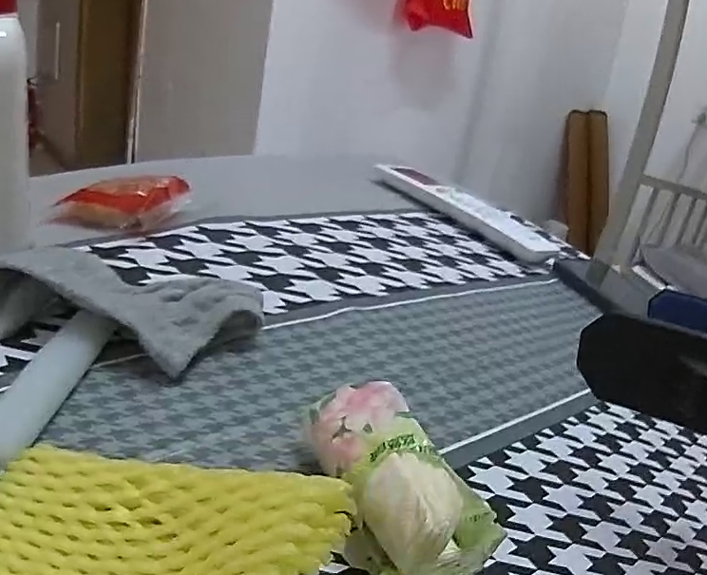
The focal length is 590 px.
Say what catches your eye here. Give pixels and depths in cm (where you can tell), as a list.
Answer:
- white foam stick (41, 402): 19.1 cm
- yellow foam net (126, 545)
- grey sock (126, 307): 23.4 cm

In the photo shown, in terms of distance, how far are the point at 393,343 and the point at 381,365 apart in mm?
23

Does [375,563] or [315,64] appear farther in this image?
[315,64]

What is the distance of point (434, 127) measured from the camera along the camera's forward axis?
1.78m

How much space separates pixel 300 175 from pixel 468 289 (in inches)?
8.88

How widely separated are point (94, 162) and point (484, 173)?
182.3cm

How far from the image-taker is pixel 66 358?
0.705 ft

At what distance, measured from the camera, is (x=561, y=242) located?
552 millimetres

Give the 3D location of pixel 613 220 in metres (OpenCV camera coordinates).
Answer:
(0.671, -0.210, 1.414)

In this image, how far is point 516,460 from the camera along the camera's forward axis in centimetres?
23.7

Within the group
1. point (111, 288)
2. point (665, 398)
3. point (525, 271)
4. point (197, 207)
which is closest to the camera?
point (665, 398)

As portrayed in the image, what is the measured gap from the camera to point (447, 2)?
1.47 m

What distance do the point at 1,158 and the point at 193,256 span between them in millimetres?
128

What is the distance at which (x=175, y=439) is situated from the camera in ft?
0.66

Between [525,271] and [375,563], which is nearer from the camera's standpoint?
[375,563]

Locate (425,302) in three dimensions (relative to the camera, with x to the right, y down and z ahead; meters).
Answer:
(0.043, 0.008, 0.350)

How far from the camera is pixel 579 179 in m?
2.28

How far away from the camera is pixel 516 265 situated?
45.6cm
